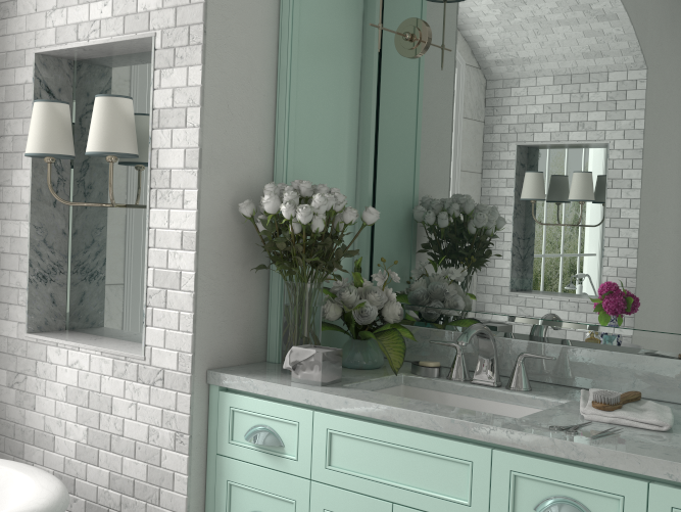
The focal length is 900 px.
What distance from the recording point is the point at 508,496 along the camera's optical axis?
2.34 meters

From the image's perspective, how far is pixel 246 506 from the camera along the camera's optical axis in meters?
2.91

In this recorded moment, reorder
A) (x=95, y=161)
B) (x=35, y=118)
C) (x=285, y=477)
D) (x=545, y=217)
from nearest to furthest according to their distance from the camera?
(x=285, y=477), (x=545, y=217), (x=35, y=118), (x=95, y=161)

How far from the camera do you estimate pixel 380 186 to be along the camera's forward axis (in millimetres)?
3450

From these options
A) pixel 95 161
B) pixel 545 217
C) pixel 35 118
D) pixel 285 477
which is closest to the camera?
pixel 285 477

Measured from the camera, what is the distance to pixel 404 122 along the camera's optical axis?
3379 mm

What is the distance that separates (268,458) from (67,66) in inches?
70.5

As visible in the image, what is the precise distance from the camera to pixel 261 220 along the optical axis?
2948 millimetres

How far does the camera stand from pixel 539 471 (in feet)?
7.50

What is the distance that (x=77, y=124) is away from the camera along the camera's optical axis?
3598mm

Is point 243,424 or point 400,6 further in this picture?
point 400,6

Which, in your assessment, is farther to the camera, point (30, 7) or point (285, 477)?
point (30, 7)

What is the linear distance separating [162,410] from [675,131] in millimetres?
1868

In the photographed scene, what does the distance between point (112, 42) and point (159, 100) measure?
340 mm

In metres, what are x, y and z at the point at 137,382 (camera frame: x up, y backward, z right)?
(-0.44, -3.11, -0.70)

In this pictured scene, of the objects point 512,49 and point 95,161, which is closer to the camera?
point 512,49

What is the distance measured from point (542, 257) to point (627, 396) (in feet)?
2.05

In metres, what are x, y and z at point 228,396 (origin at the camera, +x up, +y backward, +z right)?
(-0.46, -2.95, -0.37)

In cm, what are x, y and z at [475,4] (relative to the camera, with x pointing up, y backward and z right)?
(89, -320, 47)

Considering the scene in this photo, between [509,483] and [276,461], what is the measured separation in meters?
0.80

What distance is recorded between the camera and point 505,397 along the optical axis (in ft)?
9.43

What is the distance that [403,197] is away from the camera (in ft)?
11.1

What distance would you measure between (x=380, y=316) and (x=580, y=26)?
1.19 metres
